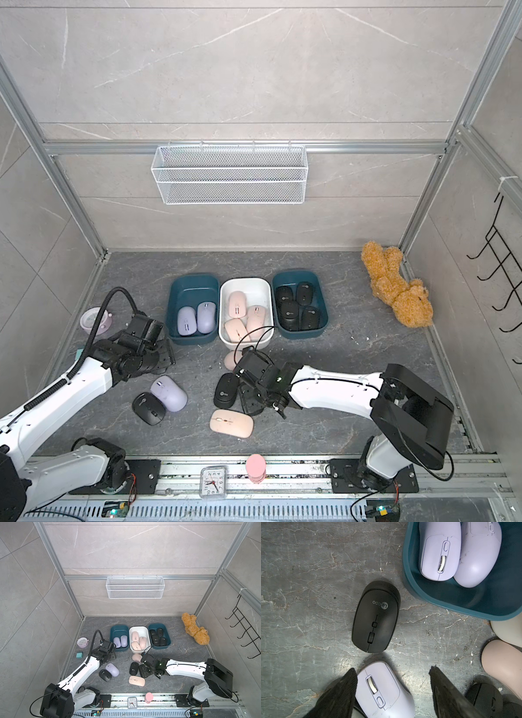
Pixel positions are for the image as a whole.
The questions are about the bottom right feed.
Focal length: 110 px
- Estimate the camera's range to the lavender mouse at (382, 690). No need to be exact.
- Close to 150 millimetres.
- The lavender mouse at (382, 690) is the target. How far do I shift sideways and vertically to align? No need to be exact.
- Roughly 15 millimetres left and 67 millimetres down.
